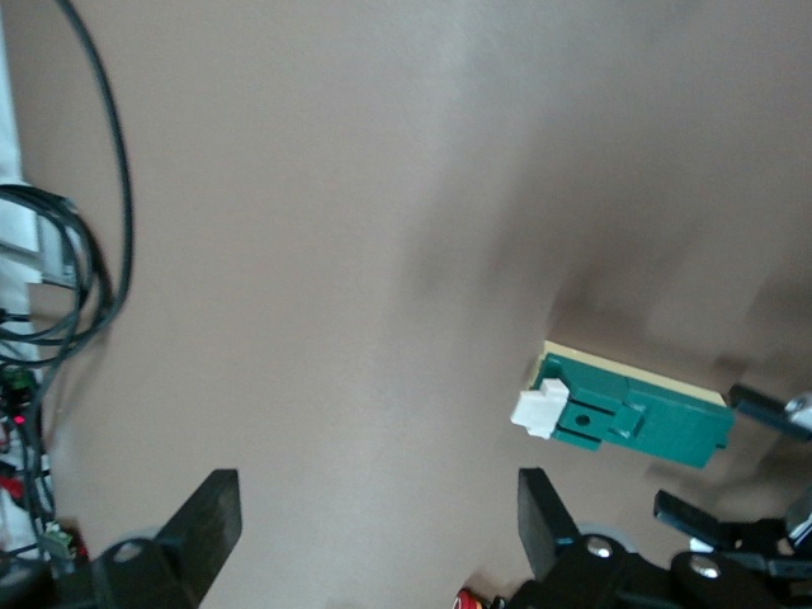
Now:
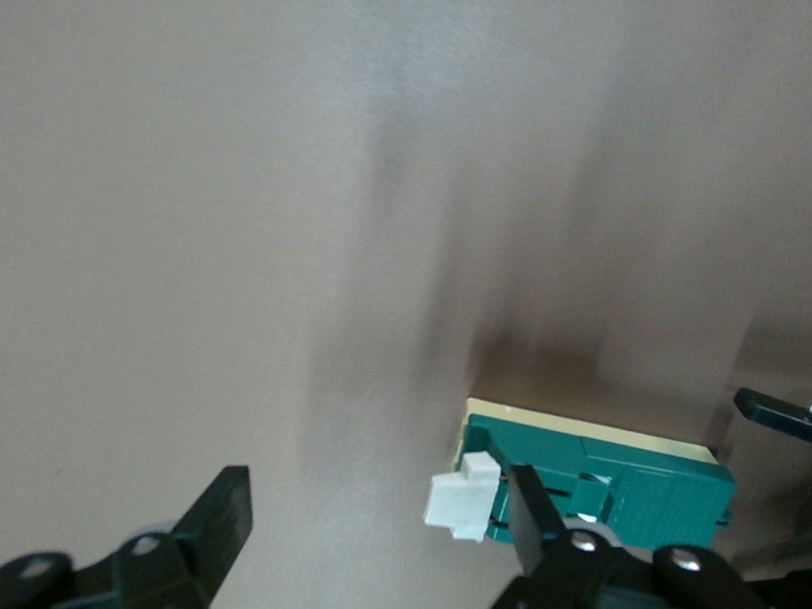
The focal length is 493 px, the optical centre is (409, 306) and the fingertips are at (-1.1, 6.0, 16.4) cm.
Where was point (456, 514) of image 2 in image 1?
[534, 418]
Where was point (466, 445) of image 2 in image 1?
[544, 373]
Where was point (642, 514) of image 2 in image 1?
[664, 433]
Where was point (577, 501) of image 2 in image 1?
[619, 419]
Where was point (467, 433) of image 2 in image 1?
[545, 365]
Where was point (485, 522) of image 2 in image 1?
[552, 426]
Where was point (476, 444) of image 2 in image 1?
[551, 373]
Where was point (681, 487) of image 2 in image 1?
[695, 418]
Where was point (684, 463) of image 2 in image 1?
[699, 402]
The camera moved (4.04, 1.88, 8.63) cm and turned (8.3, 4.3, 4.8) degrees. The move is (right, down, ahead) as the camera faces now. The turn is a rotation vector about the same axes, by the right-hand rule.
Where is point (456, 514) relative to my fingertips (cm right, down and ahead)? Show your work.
Match in image 1: (534, 418)
Lens distortion: small
Without the rotation = (534, 418) rotated by (-8.3, -4.3, -4.8) degrees = (512, 484)
Disparity in x = 512 - 456 = 56 px
Pixels from centre = 512 - 409 = 103 px
Depth = (focal length × move right - pixels from centre × move ahead) / disparity = (493 × 4.04 - 103 × 8.63) / 56 = (1991.72 - 888.89) / 56 = 1102.83 / 56 = 19.7 cm
Right of the camera = (x - centre x) × depth / focal length = (456 - 409) × 19.7 / 493 = 1.9 cm
Down from the camera = (y - centre y) × depth / focal length = (514 - 306) × 19.7 / 493 = 8.3 cm
Offset = (right, down, depth) - fingertips = (1.9, 8.3, 19.7) - (-1.1, 6.0, 16.4) = (3.0, 2.3, 3.3) cm
Between the fingers? no
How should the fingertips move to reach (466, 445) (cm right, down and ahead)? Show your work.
Match in image 1: (544, 373)
Lens distortion: small
Without the rotation = (544, 373) rotated by (-8.3, -4.3, -4.8) degrees = (516, 435)
Disparity in x = 516 - 466 = 50 px
Pixels from centre = 516 - 409 = 107 px
Depth = (focal length × move right - pixels from centre × move ahead) / disparity = (493 × 4.04 - 107 × 8.63) / 50 = (1991.72 - 923.41) / 50 = 1068.31 / 50 = 21.4 cm
Right of the camera = (x - centre x) × depth / focal length = (466 - 409) × 21.4 / 493 = 2.5 cm
Down from the camera = (y - centre y) × depth / focal length = (445 - 306) × 21.4 / 493 = 6.0 cm
Offset = (right, down, depth) - fingertips = (2.5, 6.0, 21.4) - (-1.1, 6.0, 16.4) = (3.6, 0.0, 5.0) cm
Between the fingers? no
